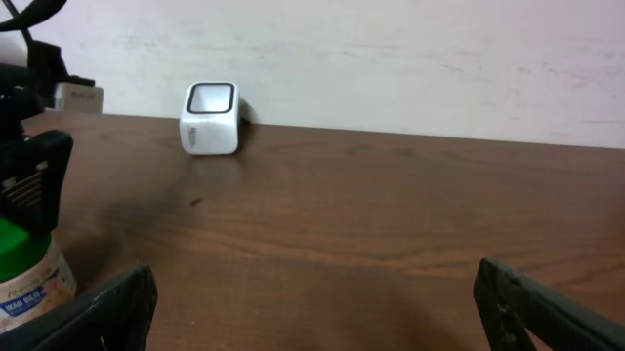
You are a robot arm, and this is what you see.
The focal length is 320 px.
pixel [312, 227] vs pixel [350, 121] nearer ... pixel [312, 227]
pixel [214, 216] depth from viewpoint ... 37.6 cm
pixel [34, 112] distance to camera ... 20.3 cm
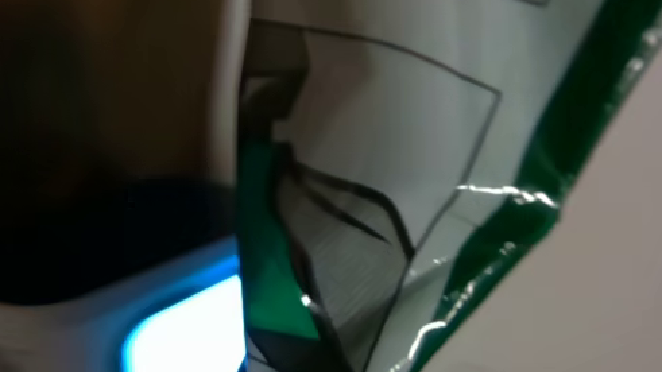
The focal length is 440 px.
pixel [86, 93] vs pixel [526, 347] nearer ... pixel [86, 93]
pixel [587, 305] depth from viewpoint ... 19.4 cm
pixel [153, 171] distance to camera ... 19.9 cm
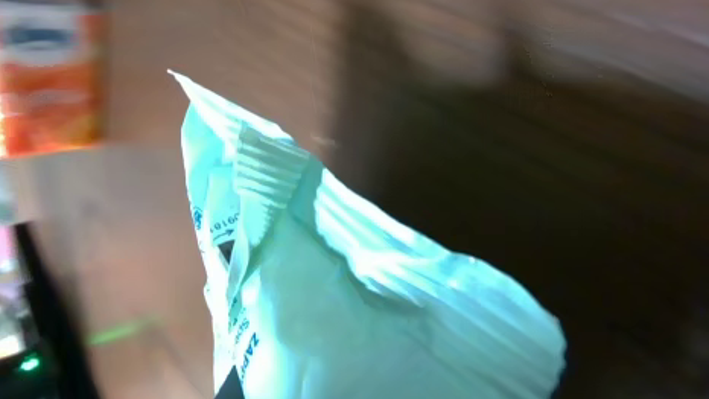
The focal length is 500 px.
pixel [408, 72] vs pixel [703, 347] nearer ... pixel [703, 347]
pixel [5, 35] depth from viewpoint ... 19.9 cm
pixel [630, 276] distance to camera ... 7.3 cm
